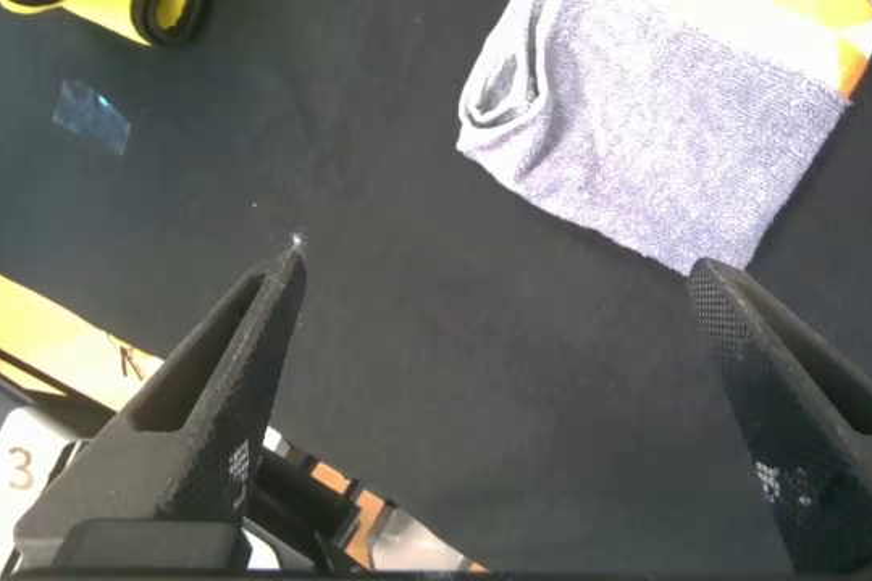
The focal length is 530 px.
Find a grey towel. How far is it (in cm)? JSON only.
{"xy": [651, 107], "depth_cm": 24.4}
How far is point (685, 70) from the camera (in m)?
0.24
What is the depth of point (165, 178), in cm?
35.7
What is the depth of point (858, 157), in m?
0.27
